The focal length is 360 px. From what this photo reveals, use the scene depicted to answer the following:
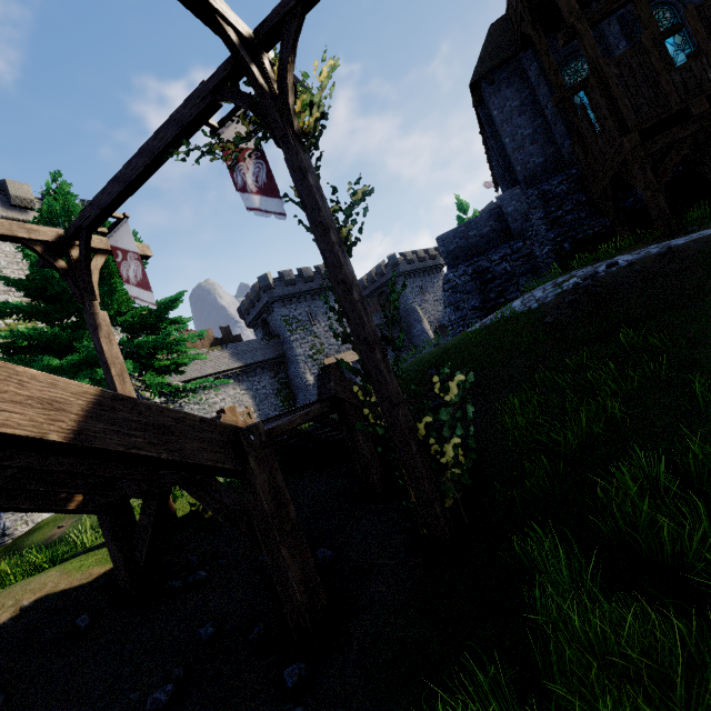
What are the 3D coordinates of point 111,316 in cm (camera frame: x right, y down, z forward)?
(-778, -126, 1134)

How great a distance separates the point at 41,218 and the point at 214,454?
424 inches

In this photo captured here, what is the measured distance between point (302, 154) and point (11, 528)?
25.2 m

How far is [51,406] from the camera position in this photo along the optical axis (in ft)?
8.98

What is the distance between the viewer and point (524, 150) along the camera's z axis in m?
17.0

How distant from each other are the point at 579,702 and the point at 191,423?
3827mm

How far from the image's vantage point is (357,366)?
4425 centimetres

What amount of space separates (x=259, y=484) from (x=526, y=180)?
18905 mm

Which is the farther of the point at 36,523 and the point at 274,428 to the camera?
the point at 36,523

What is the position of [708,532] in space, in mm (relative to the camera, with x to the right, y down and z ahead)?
(3318, 1667, 3344)

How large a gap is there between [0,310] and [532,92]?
72.9 feet

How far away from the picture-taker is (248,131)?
5.45 m

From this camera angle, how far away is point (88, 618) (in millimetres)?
5086

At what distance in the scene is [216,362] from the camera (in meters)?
35.4

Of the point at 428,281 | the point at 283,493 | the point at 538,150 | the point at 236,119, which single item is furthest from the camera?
the point at 428,281

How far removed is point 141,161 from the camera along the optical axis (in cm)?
636

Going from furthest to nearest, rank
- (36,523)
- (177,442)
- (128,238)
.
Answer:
(36,523)
(128,238)
(177,442)

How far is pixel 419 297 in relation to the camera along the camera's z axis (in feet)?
173

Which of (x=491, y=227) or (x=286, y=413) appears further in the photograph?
(x=491, y=227)

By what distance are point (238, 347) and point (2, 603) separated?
1310 inches

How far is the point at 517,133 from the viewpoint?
17.1m

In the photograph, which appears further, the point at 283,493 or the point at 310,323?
the point at 310,323

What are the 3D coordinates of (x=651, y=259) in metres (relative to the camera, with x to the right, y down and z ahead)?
(6.52, -2.11, 7.82)
